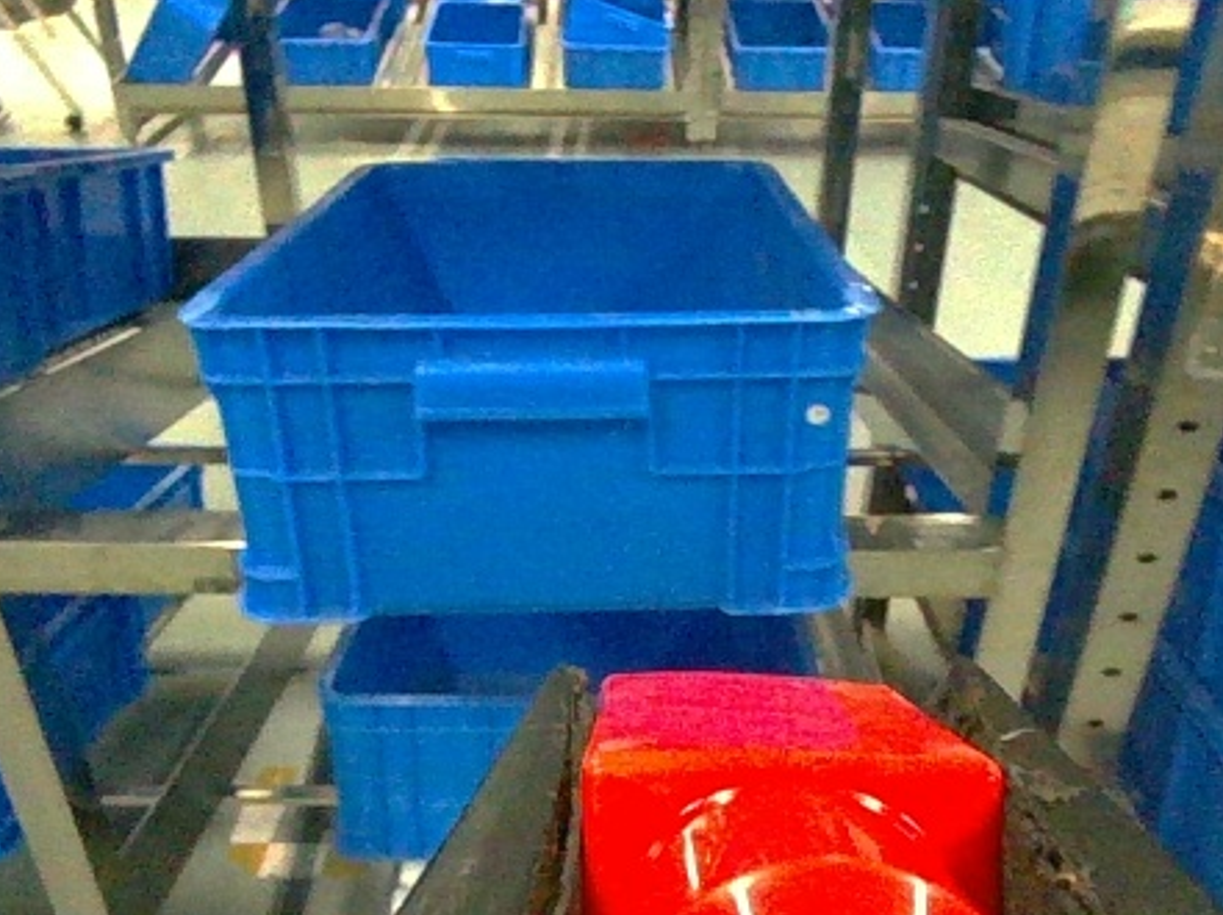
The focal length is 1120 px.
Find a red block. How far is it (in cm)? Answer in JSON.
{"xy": [788, 872], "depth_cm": 7.0}
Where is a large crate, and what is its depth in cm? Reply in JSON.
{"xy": [539, 417], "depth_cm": 51.6}
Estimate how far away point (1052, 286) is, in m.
0.60
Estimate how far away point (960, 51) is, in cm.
119.0
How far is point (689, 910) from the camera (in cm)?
7.0
